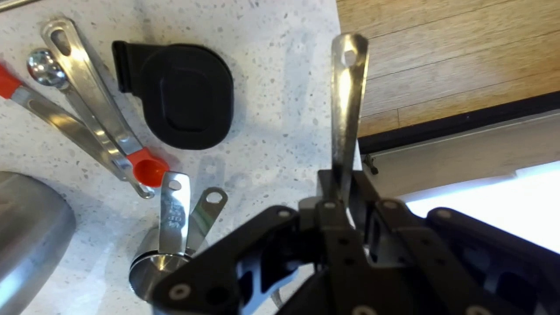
Operator: how far away is the black disc at pixel x=188, y=96 from the camera in this shot
In cm, please. Just the number.
Robot: 18.8
Operator: How much distance separates the camera from the point at x=408, y=24? In cm, please. Just the number.
Robot: 104.8
Operator: Is the point at x=4, y=165 further away from the camera than the point at x=354, y=95?
Robot: yes
Operator: Work out how far the point at x=243, y=211 is from the camera's viewpoint. In cm, please. Just the number.
Robot: 25.1
Operator: Checking: how far is the point at x=408, y=73 from the black disc at pixel x=188, y=96? In cm, please. Just the number.
Robot: 110.3
Operator: Which is nearest the camera out of the point at x=408, y=73 and the point at x=188, y=241?
Robot: point at x=188, y=241
Operator: Estimate the real-world distance between the point at x=243, y=211 and the point at x=354, y=95. In cm, please. Just the number.
Robot: 14.6
